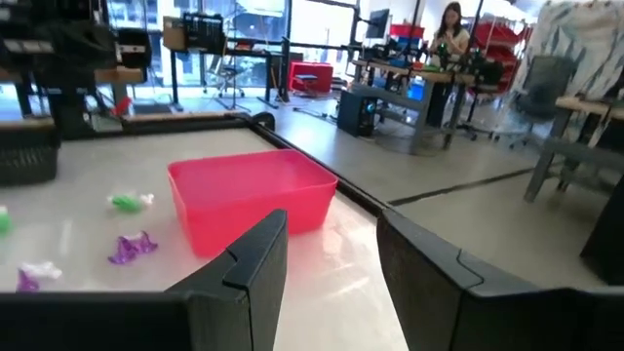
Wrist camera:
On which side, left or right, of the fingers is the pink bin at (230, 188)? left
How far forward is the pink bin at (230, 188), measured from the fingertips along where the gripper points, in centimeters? 31.1 cm
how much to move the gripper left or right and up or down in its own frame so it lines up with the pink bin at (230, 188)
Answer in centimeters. left by 12.3 cm, down by 12.0 cm
